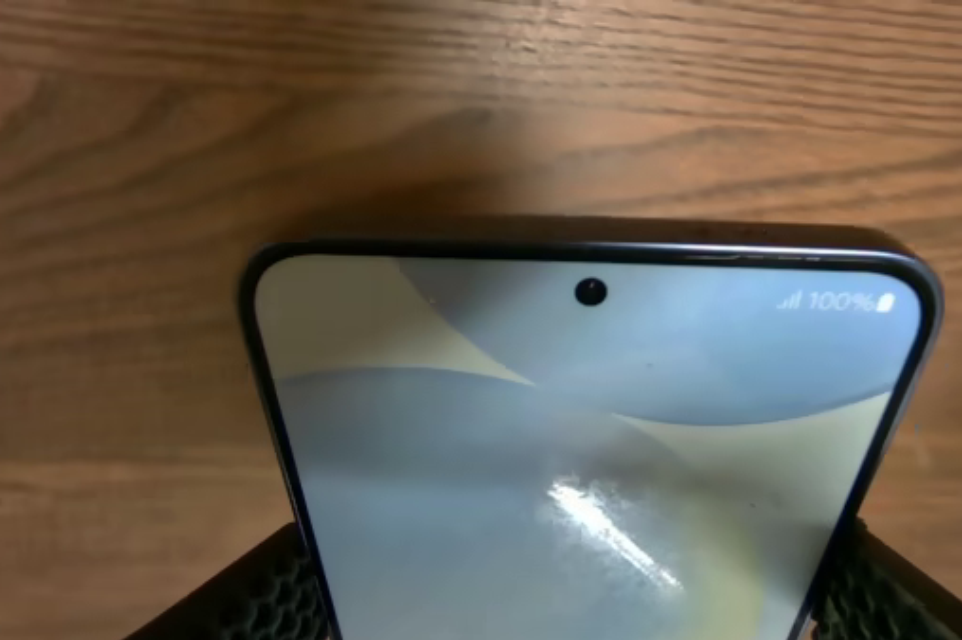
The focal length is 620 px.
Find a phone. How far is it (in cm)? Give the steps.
Position in the image: (582, 419)
Edge pixels: (278, 457), (881, 451)
Size in pixels = sqrt((881 - 278)^2 + (457 - 451)^2) = 603 px
True size ≈ 7.4 cm
Distance from the camera = focal length * true size / size in pixels = 620 * 7.4 / 603 = 7.6 cm
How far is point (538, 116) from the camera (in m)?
0.191
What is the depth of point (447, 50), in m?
0.179
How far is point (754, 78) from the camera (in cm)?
19.8
